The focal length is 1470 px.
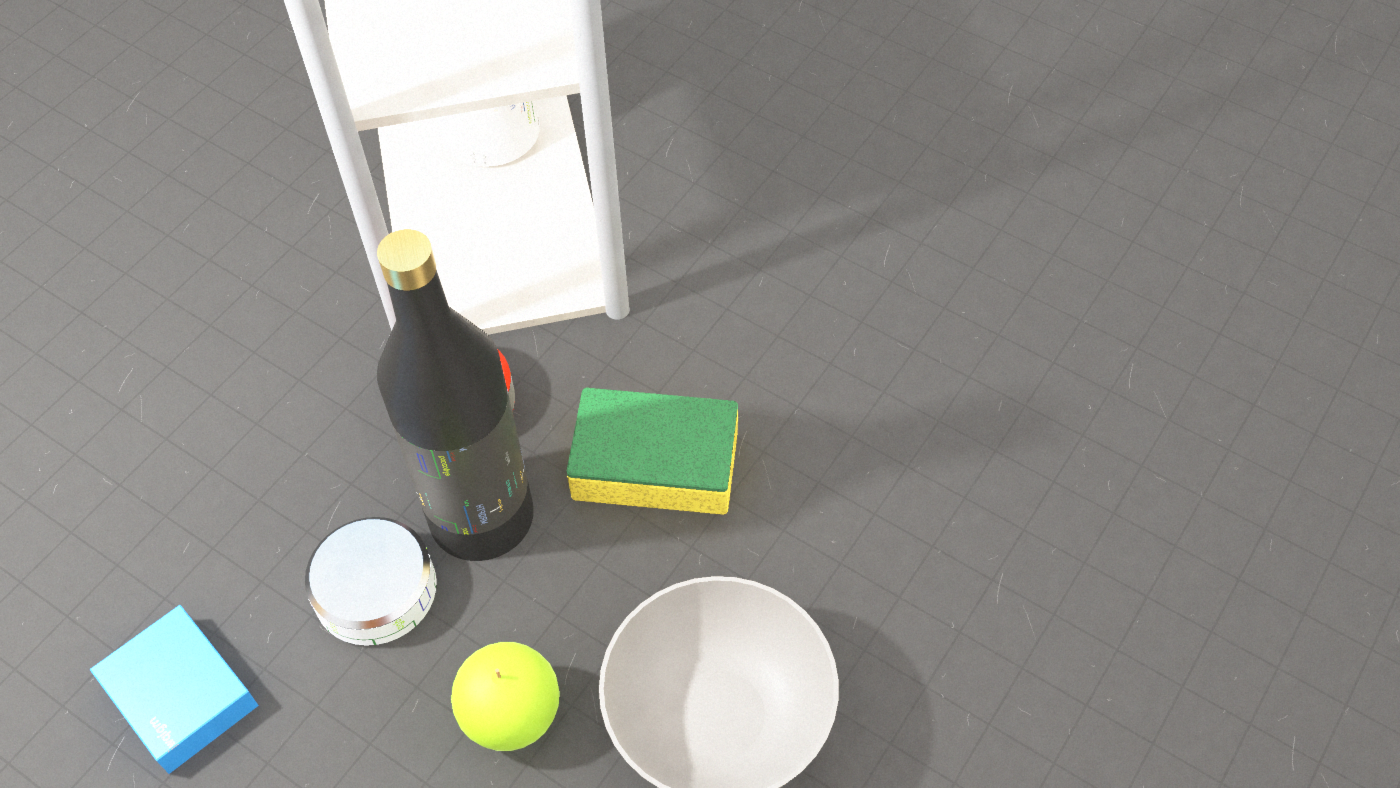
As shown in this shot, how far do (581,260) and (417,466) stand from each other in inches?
11.51

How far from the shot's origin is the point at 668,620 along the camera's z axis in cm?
98.1

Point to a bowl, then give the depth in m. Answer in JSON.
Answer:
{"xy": [718, 686], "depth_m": 0.983}

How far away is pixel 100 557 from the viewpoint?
3.439ft

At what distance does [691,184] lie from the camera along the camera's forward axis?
48.52 inches

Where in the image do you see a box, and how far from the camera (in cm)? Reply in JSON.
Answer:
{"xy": [174, 689], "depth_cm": 96.4}

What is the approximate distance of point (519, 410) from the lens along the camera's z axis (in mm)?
1111

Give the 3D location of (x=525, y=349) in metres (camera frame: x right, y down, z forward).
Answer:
(-0.135, -0.035, 1.142)

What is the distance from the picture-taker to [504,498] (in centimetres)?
99.0

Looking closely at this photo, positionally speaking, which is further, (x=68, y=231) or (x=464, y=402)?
(x=68, y=231)

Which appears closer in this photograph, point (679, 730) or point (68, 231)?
point (679, 730)

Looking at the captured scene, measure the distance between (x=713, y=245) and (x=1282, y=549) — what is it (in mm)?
487

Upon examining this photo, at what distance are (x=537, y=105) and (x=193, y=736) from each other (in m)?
0.60

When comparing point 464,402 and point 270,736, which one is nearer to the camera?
point 464,402

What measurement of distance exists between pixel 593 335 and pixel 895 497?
26.8 cm

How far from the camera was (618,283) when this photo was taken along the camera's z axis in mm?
1119

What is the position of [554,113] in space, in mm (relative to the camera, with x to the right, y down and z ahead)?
(-125, -241, 1268)

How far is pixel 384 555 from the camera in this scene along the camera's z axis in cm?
100.6

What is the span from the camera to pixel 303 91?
51.17 inches
